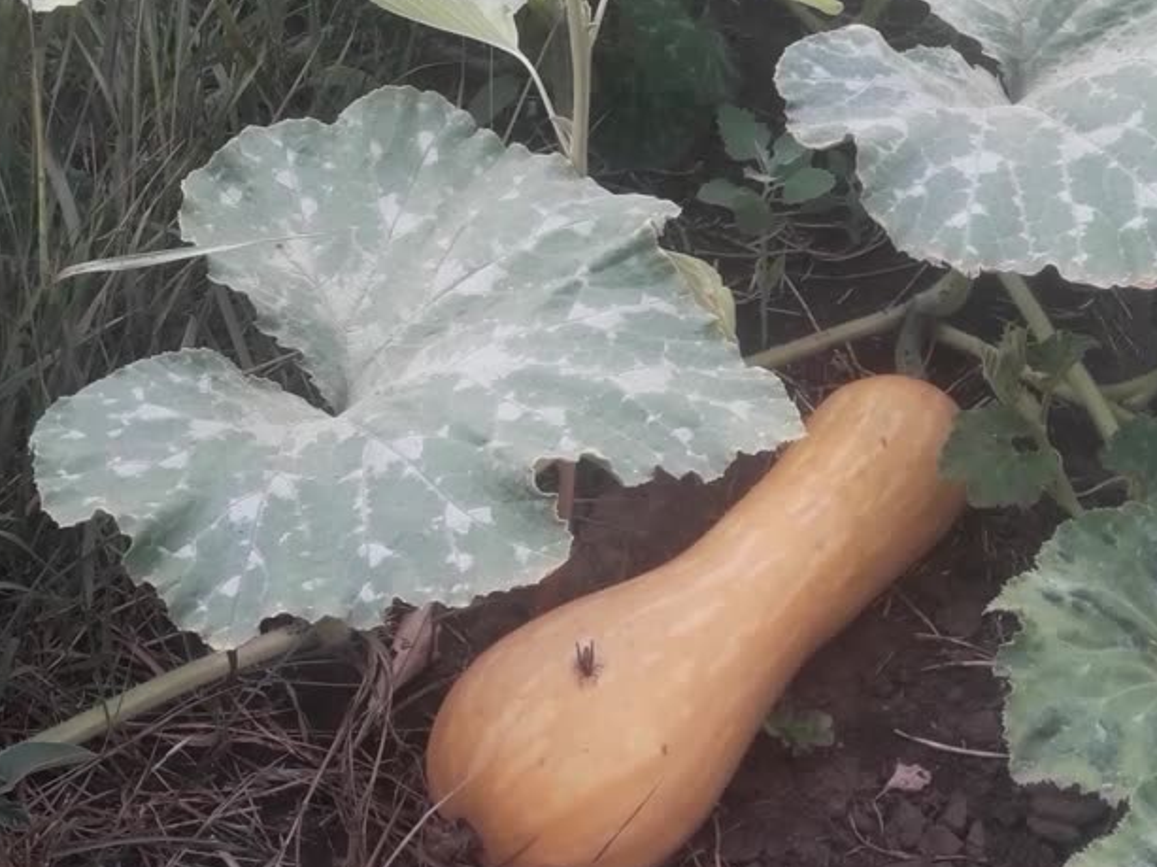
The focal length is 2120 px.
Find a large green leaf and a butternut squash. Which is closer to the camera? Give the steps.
Large green leaf: pixel (402, 374), depth ≈ 82.6 cm
Butternut squash: pixel (686, 652), depth ≈ 91.9 cm
Comparison: 82.6 < 91.9
Answer: large green leaf
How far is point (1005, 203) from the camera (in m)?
0.891
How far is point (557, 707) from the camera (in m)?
0.895
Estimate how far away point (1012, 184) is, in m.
0.897
